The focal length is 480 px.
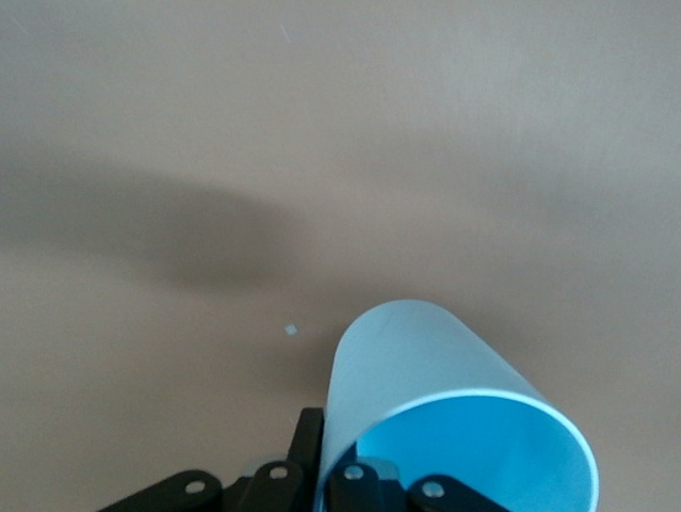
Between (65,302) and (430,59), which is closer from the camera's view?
(430,59)

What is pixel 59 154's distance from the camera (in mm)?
296

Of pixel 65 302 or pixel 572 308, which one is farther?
pixel 572 308

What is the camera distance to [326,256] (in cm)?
34.3

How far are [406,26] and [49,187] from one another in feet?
0.793

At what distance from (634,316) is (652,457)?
7.28 inches

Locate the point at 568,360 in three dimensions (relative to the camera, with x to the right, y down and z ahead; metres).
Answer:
(0.201, 0.092, 0.408)

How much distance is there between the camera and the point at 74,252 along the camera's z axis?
320 millimetres

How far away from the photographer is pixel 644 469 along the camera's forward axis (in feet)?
1.568

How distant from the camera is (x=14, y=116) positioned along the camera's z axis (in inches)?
11.26

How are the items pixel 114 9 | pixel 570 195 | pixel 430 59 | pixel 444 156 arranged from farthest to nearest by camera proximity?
pixel 570 195, pixel 444 156, pixel 430 59, pixel 114 9

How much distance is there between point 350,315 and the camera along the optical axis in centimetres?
36.4

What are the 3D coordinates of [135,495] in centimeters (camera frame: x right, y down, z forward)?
(-4.7, 5.5, 10.8)

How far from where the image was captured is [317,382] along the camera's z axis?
38.3cm

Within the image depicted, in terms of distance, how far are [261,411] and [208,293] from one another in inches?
4.48

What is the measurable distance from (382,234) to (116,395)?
0.237 m

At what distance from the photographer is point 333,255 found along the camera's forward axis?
34.4 cm

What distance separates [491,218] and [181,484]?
0.957ft

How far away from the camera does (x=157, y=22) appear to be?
0.908 ft

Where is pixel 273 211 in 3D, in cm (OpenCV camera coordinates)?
(-4.5, -3.0, 32.6)

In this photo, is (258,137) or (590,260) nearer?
(258,137)

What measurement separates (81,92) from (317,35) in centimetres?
14.2

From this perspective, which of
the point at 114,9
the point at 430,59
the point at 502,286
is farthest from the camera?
the point at 502,286
